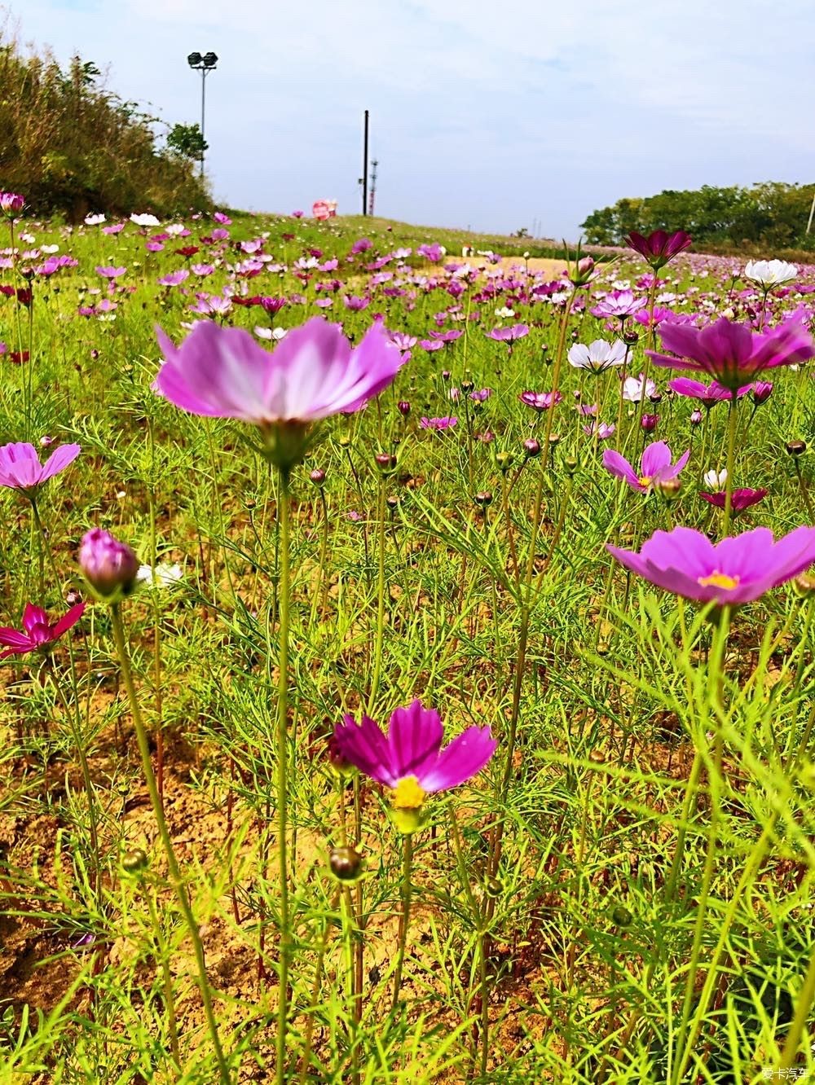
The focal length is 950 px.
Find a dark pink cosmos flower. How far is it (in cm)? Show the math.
Location: (275, 373)
Endpoints: (156, 379), (401, 365)
Span in the image = √((401 - 156)² + (379 - 365)²) = 245 px
True span ≈ 6.9 cm
Depth = focal length × true span / span in the image = 950 × 6.9 / 245 = 26.8 cm
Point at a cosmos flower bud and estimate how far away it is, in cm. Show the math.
Location: (107, 565)
Endpoints: (91, 529), (123, 598)
Span in the image = √((123 - 91)² + (598 - 529)²) = 76 px
True span ≈ 2.2 cm
Depth = focal length × true span / span in the image = 950 × 2.2 / 76 = 27.5 cm
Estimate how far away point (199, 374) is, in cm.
26.0
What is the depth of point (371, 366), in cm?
27.9
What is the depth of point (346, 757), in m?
0.305
